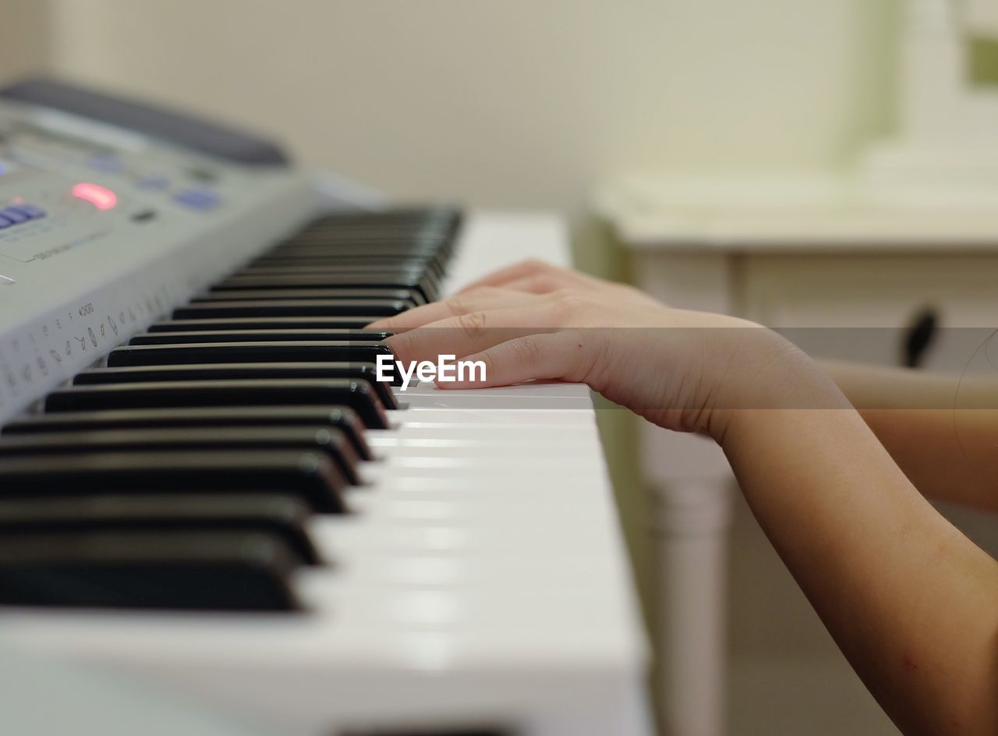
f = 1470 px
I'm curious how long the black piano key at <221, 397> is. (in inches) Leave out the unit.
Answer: 3.2
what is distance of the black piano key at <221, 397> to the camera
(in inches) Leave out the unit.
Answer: 14.2
